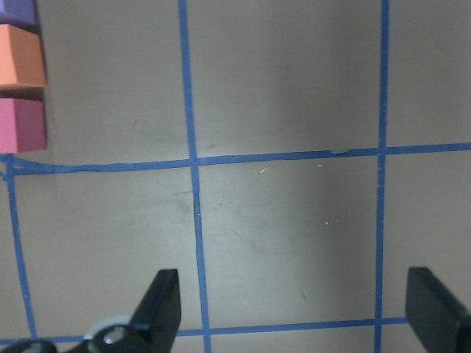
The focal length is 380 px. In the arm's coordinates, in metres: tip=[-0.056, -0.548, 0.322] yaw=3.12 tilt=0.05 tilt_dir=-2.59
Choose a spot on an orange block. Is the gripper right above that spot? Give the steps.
Orange block: pixel (22, 72)
Spot straight below the gripper: (270, 168)
Error right in the image ~ -0.273 m
Error up in the image ~ 0.117 m
Image right, in the arm's axes = (cos(yaw), sin(yaw)) = (cos(3.12), sin(3.12)) = (-1.000, 0.022)
Image up, in the arm's axes = (-sin(yaw), cos(yaw)) = (-0.022, -1.000)
Move = error right * image right + error up * image up = -0.273 * (-1.000, 0.022) + 0.117 * (-0.022, -1.000) = (0.270, -0.123) m
New position = tip + move = (-0.056, -0.548) + (0.270, -0.123) = (0.214, -0.671) m
Length of the move = sqrt(0.270**2 + (-0.123)**2) = 0.297 m
Lined up (within 0.02 m)? 0.297 >= 0.02, so no
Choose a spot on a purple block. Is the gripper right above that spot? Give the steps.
Purple block: pixel (17, 8)
Spot straight below the gripper: (270, 168)
Error right in the image ~ -0.278 m
Error up in the image ~ 0.187 m
Image right, in the arm's axes = (cos(yaw), sin(yaw)) = (cos(3.12), sin(3.12)) = (-1.000, 0.022)
Image up, in the arm's axes = (-sin(yaw), cos(yaw)) = (-0.022, -1.000)
Move = error right * image right + error up * image up = -0.278 * (-1.000, 0.022) + 0.187 * (-0.022, -1.000) = (0.274, -0.193) m
New position = tip + move = (-0.056, -0.548) + (0.274, -0.193) = (0.218, -0.741) m
Length of the move = sqrt(0.274**2 + (-0.193)**2) = 0.335 m
Lined up (within 0.02 m)? 0.335 >= 0.02, so no
